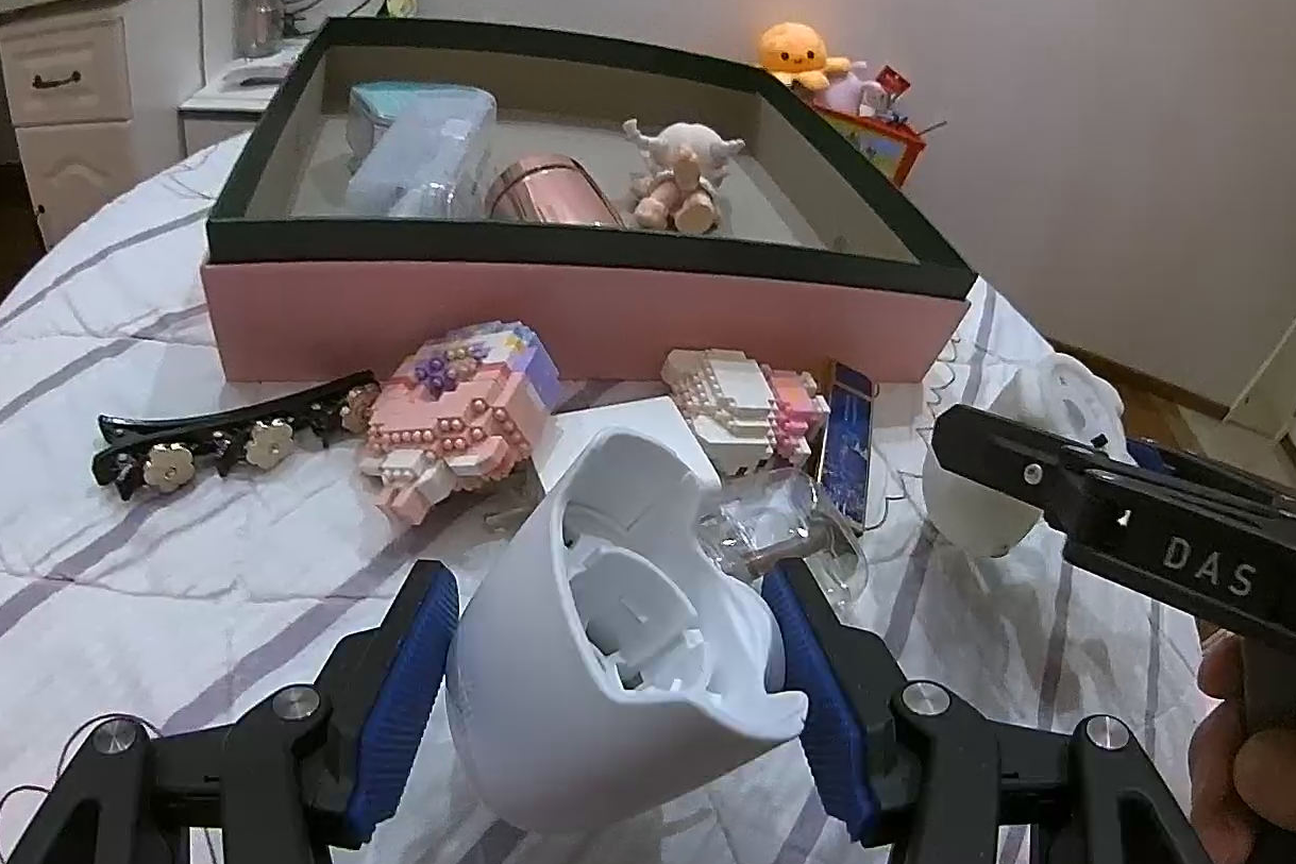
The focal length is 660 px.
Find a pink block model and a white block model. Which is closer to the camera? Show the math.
Pink block model: at (455, 423), depth ≈ 15.8 cm
White block model: at (742, 402), depth ≈ 20.0 cm
Comparison: 15.8 < 20.0
Closer to the camera: pink block model
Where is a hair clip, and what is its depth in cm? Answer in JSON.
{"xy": [226, 439], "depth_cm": 16.2}
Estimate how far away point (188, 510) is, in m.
0.153
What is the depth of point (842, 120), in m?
1.126
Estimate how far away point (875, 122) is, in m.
1.143
